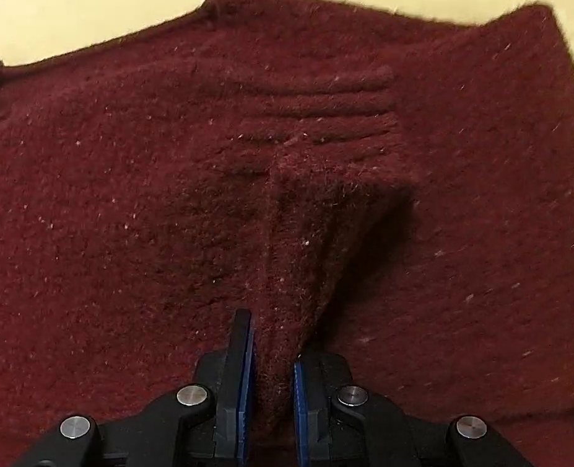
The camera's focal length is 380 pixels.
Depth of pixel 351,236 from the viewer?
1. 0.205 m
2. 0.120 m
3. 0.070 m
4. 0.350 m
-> 2
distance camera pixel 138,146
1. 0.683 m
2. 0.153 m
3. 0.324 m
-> 2
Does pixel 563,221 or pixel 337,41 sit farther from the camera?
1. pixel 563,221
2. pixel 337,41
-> 2
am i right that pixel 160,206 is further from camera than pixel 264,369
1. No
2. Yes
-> 2
